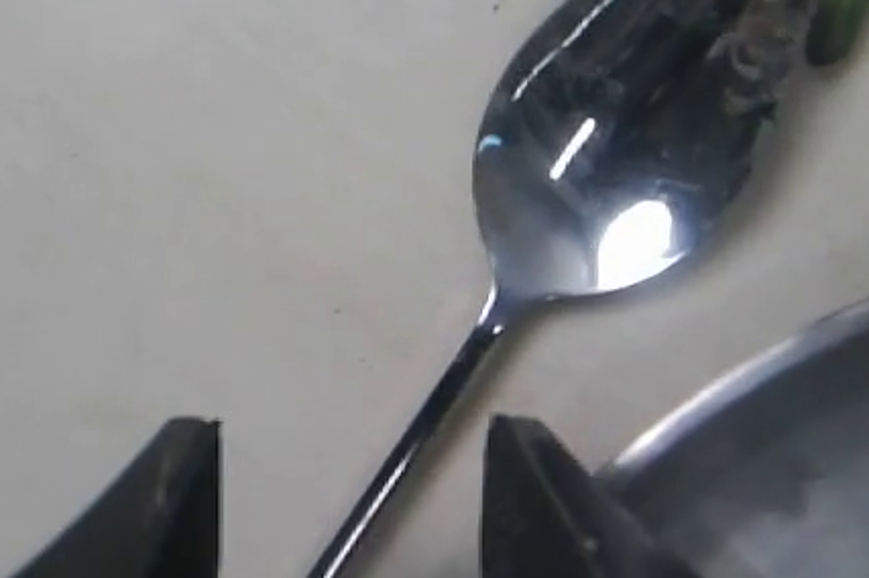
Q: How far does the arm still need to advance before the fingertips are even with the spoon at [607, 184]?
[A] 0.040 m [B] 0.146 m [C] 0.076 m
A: [A]
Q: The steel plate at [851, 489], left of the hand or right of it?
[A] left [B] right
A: [B]
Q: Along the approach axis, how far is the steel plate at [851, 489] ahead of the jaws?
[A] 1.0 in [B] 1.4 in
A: [A]
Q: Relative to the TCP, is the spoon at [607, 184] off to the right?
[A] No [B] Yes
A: [B]
